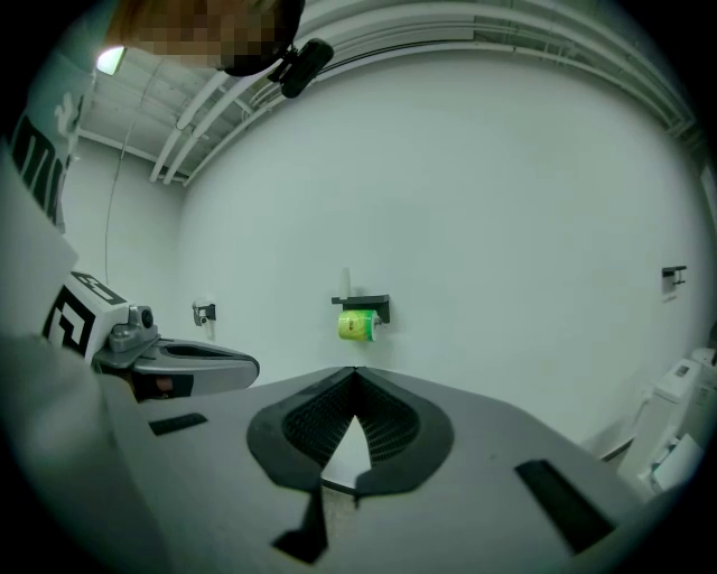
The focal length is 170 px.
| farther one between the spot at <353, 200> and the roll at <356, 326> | the spot at <353, 200> |
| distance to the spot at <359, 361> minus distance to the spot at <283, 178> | -20 cm |
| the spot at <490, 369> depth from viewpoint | 43 cm |
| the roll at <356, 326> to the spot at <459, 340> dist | 34 cm |
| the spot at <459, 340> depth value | 47 cm |
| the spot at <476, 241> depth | 46 cm |
